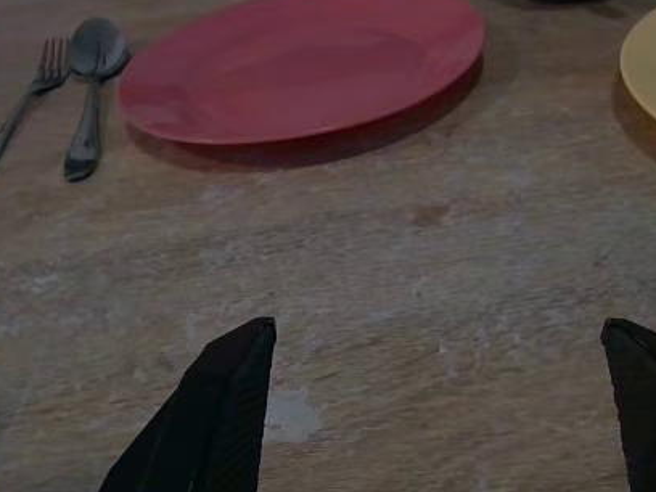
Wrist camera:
need distance the point at [161, 367] to the point at [534, 261]
Answer in centimetres. Digits only. 13.3
Roughly how much farther back than the point at [269, 343] is the point at [397, 381]? Answer in centimetres. Digits only. 9.6
closer to camera: the point at [534, 261] or the point at [531, 81]? point at [534, 261]
